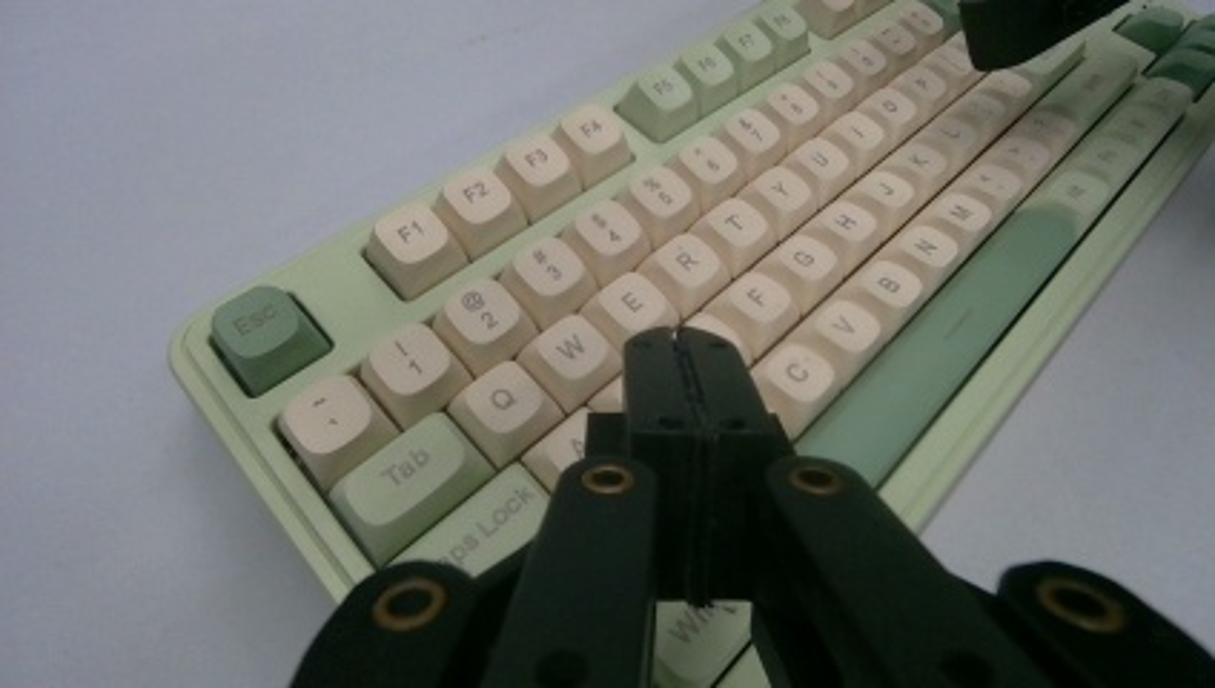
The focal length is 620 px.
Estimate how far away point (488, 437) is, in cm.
12.5
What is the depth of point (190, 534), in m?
0.142
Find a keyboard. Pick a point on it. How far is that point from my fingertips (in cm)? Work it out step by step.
Where the fingertips would meet: at (660, 385), depth ≈ 11.4 cm
Keyboard: at (434, 216), depth ≈ 14.6 cm
Ahead = object depth - fingertip depth = 14.6 - 11.4 = 3.2 cm
Right of the fingertips ≈ -5.0 cm
Down from the fingertips ≈ -3.8 cm
Distance = √(ahead² + right² + down²) = √(3.2² + (-5.0)² + (-3.8)²) = 7.0 cm
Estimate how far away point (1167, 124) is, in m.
0.200
